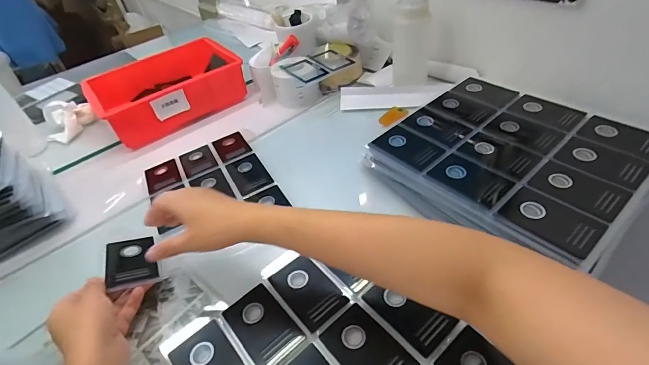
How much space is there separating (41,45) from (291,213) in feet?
8.600

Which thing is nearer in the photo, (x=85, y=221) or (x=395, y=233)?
(x=395, y=233)

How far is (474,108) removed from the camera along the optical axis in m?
0.563

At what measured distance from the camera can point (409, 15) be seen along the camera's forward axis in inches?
25.02

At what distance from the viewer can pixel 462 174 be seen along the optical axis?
45.0 cm

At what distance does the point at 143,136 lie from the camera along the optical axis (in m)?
0.694

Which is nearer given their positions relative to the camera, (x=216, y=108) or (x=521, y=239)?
(x=521, y=239)

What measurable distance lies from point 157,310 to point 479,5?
737 mm

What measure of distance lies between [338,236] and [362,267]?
0.118 feet

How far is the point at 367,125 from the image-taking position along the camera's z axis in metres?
0.663

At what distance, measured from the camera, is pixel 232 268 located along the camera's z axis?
45.7 centimetres

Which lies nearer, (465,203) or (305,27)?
(465,203)

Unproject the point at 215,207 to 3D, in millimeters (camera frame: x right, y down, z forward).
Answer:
(-110, 25, 355)

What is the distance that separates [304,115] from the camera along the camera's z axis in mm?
709

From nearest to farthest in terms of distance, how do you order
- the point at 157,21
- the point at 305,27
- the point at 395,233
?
the point at 395,233 < the point at 305,27 < the point at 157,21

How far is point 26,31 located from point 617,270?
9.573 ft

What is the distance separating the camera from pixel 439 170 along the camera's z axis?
46.4 cm

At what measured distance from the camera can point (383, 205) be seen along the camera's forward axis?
53.3 centimetres

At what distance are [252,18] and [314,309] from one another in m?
1.008

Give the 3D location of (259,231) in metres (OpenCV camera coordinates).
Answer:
(-0.064, 0.048, 0.347)

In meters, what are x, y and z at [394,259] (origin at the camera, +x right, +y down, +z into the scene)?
(0.062, 0.068, 0.311)

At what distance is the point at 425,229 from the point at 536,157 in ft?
0.892

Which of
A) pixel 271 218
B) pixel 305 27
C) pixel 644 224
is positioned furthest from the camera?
pixel 305 27
